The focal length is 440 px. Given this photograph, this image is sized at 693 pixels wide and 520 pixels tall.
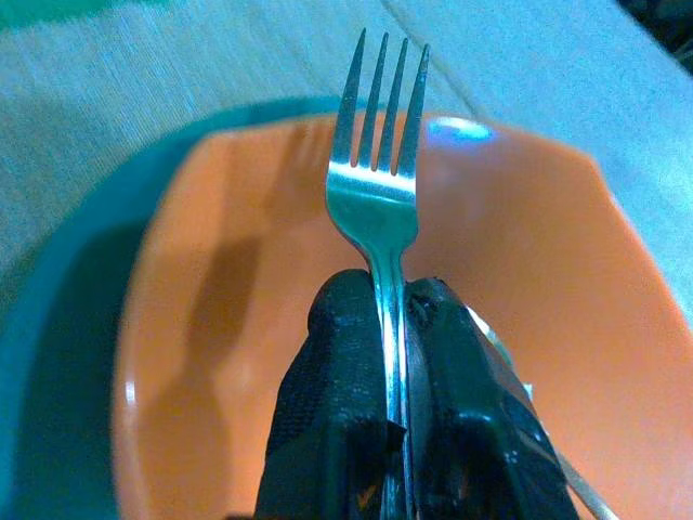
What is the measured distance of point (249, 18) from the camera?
23.2cm

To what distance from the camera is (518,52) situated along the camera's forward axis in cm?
31.3

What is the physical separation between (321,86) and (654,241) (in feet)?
0.749

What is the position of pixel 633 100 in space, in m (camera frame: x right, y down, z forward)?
(0.218, -0.125, 0.336)

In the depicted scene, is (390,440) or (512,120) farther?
(512,120)

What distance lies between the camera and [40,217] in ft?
0.519

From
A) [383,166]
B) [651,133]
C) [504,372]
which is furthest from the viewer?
[651,133]

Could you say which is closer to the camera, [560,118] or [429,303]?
[429,303]

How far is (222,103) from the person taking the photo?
20.6cm

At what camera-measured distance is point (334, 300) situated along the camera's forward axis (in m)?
0.080

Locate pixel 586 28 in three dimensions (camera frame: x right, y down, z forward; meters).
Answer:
(0.191, -0.191, 0.355)

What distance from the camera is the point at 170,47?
0.209 metres

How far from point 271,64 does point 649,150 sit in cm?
27.5

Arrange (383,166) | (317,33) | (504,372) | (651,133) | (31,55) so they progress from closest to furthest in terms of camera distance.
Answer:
1. (504,372)
2. (383,166)
3. (31,55)
4. (317,33)
5. (651,133)

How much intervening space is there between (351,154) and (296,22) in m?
0.163

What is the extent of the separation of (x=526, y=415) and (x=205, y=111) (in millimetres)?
190

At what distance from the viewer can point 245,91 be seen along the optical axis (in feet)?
0.700

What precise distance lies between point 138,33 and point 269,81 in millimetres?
64

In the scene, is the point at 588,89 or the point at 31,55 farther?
the point at 588,89

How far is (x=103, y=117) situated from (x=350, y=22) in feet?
0.505

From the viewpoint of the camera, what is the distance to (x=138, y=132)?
0.185 m

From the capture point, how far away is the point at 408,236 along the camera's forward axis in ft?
0.357

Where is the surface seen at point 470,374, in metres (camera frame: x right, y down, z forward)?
(0.017, 0.016, 0.064)
